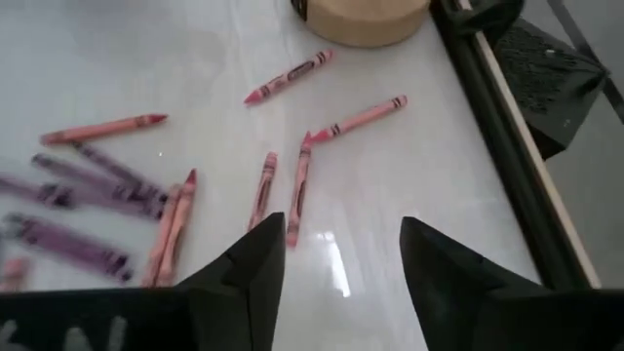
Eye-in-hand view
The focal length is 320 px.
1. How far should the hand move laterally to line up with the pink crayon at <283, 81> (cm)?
Left by 3.8cm
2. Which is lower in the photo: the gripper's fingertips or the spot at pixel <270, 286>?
The spot at pixel <270, 286>
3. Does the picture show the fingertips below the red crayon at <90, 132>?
Yes
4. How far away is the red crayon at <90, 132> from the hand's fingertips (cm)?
Approx. 23.7cm
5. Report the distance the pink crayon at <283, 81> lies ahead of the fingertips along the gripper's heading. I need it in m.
Approx. 0.194m
